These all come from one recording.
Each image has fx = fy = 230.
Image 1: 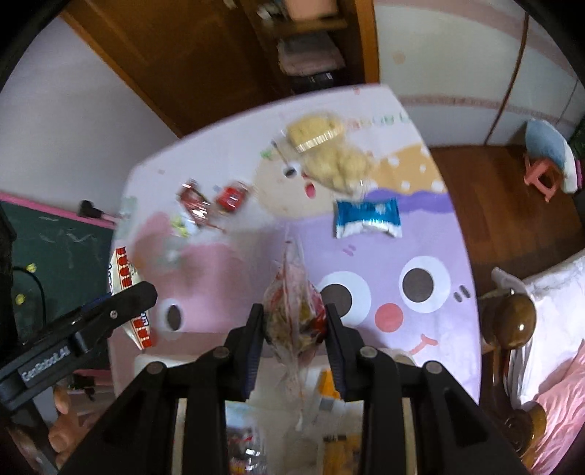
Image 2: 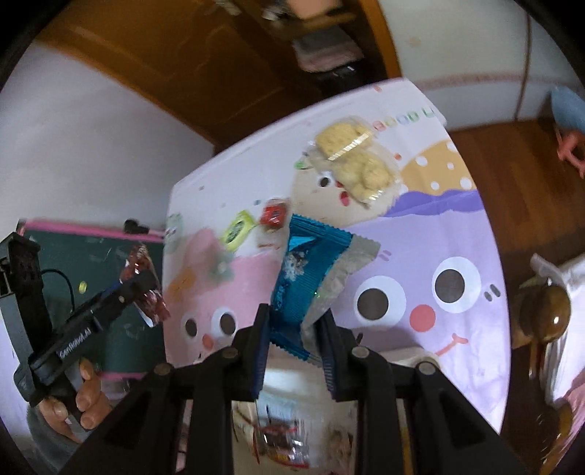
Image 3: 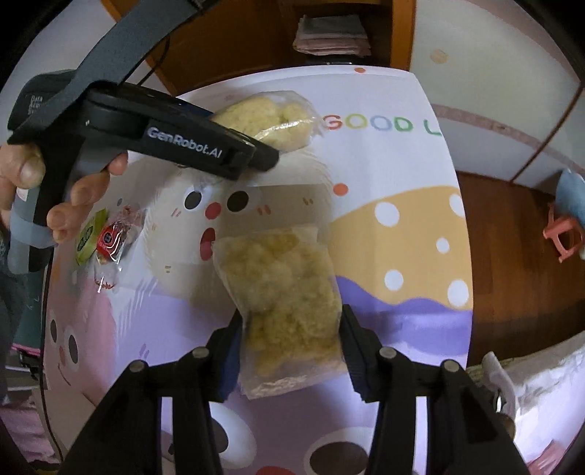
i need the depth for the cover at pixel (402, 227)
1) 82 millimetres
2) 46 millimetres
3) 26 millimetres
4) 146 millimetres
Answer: 4) 146 millimetres
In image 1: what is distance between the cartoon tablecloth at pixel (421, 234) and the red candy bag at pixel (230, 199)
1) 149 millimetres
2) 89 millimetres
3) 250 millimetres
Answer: 3) 250 millimetres
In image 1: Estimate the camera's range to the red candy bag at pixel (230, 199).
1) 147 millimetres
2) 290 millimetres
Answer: 2) 290 millimetres
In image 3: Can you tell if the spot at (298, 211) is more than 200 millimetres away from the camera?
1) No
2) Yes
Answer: 1) No
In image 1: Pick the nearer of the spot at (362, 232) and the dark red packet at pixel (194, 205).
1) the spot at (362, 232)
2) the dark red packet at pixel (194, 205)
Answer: 1) the spot at (362, 232)
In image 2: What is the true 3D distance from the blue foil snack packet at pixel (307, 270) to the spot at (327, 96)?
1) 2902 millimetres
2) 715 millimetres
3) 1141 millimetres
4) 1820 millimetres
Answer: 3) 1141 millimetres
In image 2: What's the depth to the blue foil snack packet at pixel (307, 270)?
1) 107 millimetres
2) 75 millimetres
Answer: 1) 107 millimetres
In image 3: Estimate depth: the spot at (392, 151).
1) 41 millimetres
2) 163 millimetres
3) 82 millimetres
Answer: 2) 163 millimetres
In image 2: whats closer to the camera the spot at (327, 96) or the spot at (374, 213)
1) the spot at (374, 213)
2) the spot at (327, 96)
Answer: 1) the spot at (374, 213)
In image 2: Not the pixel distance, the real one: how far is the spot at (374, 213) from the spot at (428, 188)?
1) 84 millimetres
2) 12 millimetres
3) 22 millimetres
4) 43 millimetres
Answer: 1) 84 millimetres
